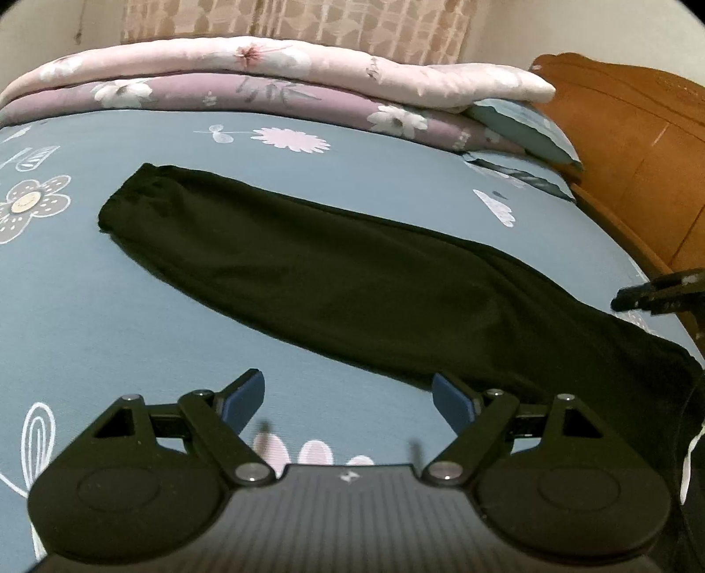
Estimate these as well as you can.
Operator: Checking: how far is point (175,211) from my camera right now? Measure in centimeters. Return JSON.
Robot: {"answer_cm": 26.2}
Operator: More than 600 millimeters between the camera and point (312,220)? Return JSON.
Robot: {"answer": false}
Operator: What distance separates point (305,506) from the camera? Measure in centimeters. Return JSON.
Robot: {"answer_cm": 5.1}
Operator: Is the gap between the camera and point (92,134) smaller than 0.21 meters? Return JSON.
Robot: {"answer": false}
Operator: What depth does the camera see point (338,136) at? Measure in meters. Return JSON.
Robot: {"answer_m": 0.628}
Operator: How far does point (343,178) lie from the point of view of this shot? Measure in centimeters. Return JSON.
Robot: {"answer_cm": 44.0}
